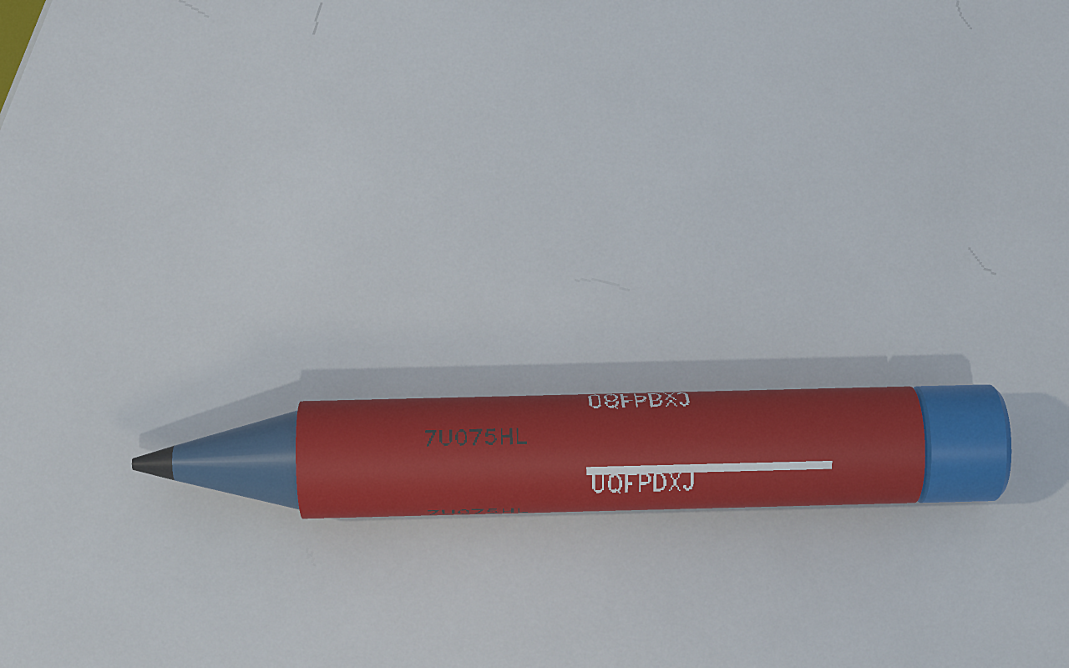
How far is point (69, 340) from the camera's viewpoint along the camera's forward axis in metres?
0.316

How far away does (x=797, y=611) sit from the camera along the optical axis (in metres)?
0.301

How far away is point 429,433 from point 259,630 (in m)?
0.042

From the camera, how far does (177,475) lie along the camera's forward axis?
29.6cm

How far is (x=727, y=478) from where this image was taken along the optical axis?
11.51 inches

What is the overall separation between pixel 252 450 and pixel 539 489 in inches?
1.75

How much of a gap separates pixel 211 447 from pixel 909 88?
0.449ft

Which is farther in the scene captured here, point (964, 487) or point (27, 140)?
point (27, 140)

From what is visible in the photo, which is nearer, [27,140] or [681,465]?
[681,465]

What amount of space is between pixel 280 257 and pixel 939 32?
124mm

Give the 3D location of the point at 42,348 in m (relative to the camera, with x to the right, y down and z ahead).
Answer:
(-0.081, 0.002, 0.315)

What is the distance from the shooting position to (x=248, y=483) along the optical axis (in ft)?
0.964

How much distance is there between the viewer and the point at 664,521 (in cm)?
30.6

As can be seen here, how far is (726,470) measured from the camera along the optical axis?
0.958 feet

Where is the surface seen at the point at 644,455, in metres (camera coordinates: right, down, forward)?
(0.017, 0.019, 0.291)

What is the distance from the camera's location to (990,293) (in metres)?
0.321

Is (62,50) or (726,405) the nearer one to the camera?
(726,405)

